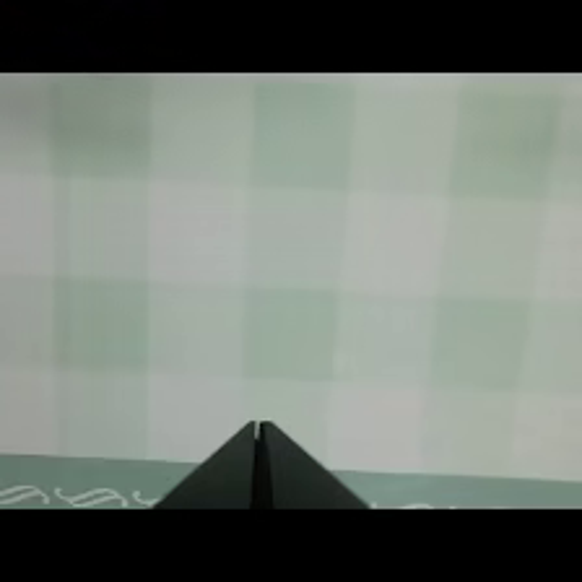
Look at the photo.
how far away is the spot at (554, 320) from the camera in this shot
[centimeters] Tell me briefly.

Somewhere near 26.5 centimeters.

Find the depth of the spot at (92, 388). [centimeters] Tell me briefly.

Somewhere near 27.0 centimeters.

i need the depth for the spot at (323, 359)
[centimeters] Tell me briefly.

About 26.8 centimeters from the camera.

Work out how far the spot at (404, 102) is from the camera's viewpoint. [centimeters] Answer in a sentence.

It's roughly 24.6 centimeters from the lens.

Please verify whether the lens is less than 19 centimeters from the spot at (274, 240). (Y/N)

N

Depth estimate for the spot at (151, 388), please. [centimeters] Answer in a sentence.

The spot at (151, 388) sits about 27.1 centimeters away.

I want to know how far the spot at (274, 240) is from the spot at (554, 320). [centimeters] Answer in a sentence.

I'd say 13.0 centimeters.

